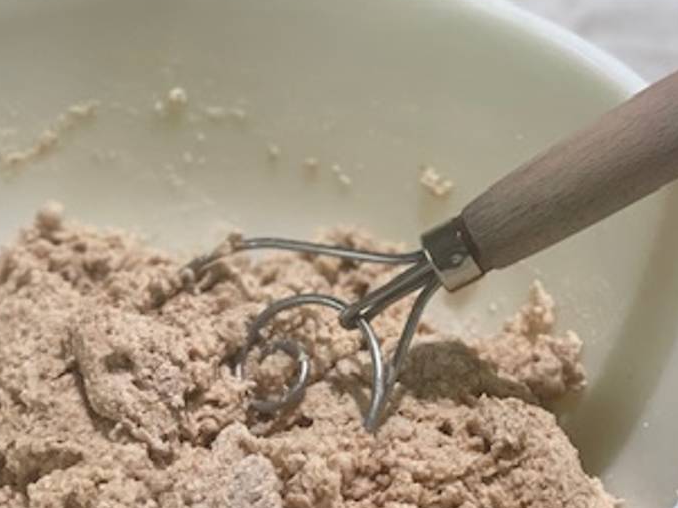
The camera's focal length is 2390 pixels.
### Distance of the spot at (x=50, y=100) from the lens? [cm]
I'd say 60.0 cm.

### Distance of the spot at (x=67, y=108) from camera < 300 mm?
no

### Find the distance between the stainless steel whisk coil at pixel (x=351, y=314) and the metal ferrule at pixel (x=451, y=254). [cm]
The distance is about 3.3 cm.

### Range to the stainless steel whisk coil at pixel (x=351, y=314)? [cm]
It's 54.1 cm away.

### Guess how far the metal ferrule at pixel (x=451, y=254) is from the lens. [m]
About 0.520 m.

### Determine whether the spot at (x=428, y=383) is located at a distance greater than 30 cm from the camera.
yes

